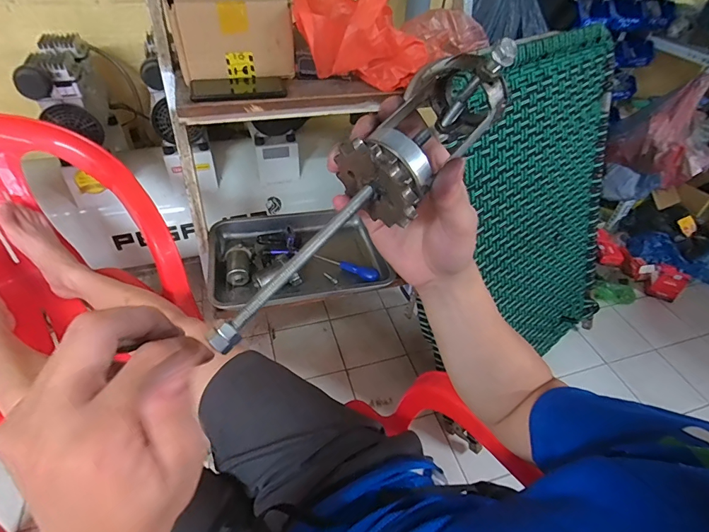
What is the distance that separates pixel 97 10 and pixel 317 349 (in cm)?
109.0

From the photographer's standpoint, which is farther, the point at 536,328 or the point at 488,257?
the point at 536,328

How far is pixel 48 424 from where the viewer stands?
0.521 ft

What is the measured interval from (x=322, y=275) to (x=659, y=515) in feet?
2.409

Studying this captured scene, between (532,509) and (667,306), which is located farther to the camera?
(667,306)

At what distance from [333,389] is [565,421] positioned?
871mm

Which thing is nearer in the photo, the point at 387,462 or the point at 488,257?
the point at 387,462

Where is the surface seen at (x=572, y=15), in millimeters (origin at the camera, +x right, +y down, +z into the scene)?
(682, -785, 1250)

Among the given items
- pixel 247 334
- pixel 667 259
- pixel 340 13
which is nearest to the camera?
pixel 340 13

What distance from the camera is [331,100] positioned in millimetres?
711

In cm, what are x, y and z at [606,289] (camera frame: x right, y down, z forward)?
(84.9, 8.0, 134.1)

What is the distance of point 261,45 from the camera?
694mm

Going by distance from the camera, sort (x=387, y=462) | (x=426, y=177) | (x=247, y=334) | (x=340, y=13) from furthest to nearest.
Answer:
(x=247, y=334) > (x=340, y=13) > (x=387, y=462) > (x=426, y=177)

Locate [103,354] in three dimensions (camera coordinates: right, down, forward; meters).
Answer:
(-0.110, 0.039, 0.175)

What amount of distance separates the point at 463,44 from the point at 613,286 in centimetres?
98.3

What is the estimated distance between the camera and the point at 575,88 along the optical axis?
861 millimetres

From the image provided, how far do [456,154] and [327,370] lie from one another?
1.032 meters

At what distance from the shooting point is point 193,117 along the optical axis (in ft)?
2.223

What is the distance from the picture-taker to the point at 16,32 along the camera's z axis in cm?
101.0

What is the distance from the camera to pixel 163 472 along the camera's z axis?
6.67 inches

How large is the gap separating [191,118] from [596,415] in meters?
0.702

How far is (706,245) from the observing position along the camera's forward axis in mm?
1454

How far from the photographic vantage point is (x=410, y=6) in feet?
4.002
